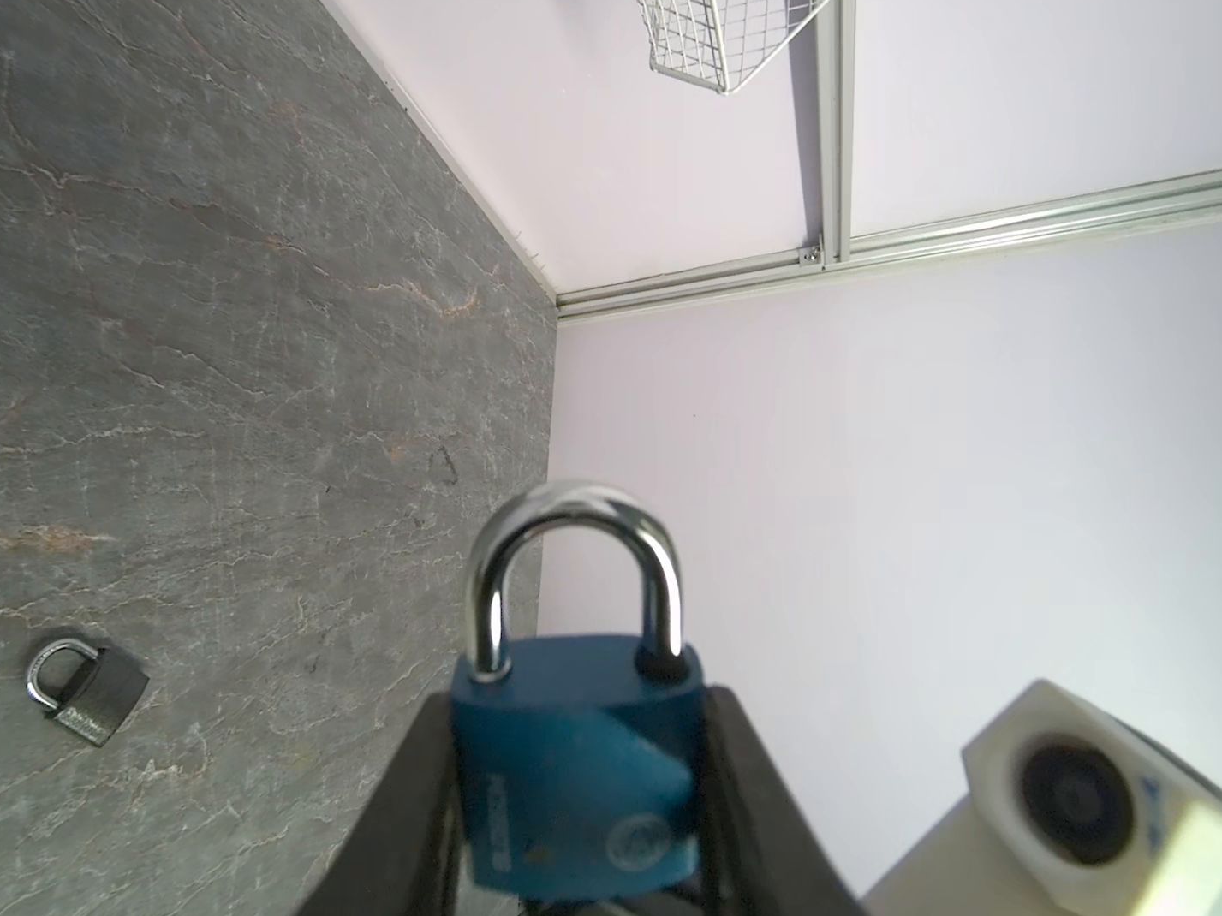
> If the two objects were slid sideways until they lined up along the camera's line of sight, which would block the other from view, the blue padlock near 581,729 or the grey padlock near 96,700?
the blue padlock
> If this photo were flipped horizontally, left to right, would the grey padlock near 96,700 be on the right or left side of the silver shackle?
right
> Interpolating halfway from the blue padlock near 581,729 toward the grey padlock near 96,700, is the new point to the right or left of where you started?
left
